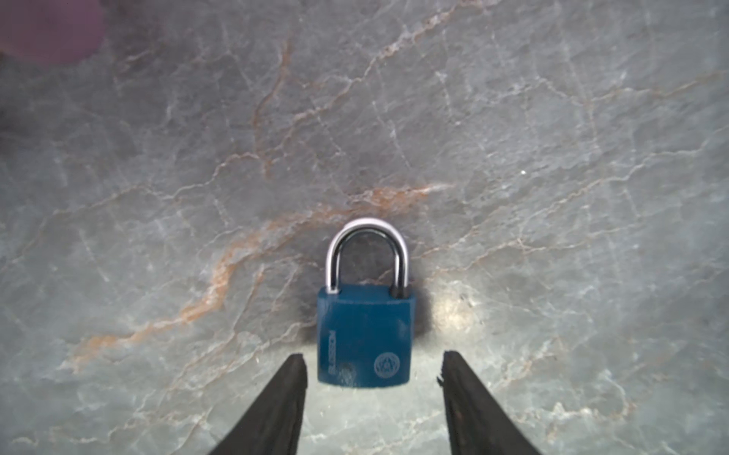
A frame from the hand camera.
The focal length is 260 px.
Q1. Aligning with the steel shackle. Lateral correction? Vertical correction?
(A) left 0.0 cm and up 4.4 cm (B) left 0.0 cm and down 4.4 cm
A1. (A) left 0.0 cm and up 4.4 cm

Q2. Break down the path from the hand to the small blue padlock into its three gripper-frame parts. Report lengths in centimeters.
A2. left 0.0 cm, up 1.7 cm and forward 0.9 cm

